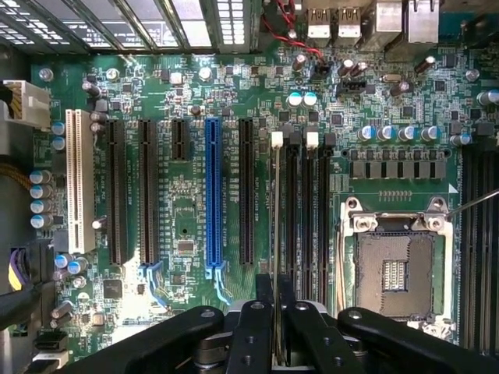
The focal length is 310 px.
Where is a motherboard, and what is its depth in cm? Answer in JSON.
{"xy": [228, 169], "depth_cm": 19.6}
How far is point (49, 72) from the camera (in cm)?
19.1
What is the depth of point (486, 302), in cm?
19.9
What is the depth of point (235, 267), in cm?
19.8
